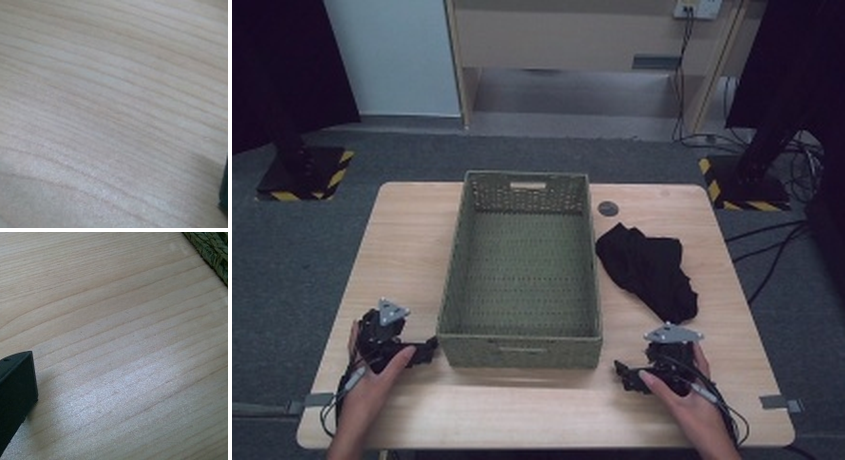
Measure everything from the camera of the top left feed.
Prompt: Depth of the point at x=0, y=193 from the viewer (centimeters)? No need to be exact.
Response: I'd say 9 centimeters.

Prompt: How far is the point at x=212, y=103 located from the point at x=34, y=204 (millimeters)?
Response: My estimate is 73 millimeters.

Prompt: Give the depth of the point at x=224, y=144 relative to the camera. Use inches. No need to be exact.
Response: It's 5 inches away.

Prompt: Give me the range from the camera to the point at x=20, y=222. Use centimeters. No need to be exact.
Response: 9 centimeters from the camera.

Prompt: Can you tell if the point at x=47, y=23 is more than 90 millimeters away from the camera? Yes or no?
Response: yes

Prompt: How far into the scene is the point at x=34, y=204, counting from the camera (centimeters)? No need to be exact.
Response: Approximately 10 centimeters.

